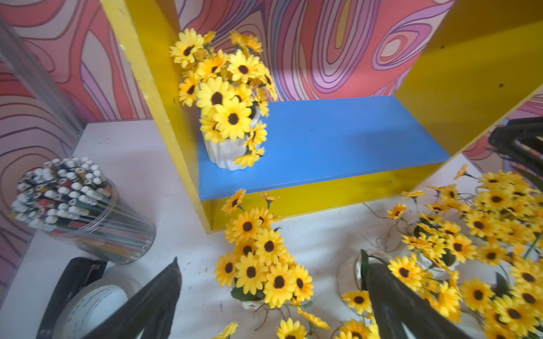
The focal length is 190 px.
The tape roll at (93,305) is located 380 millimeters from the end effector's fingertips.
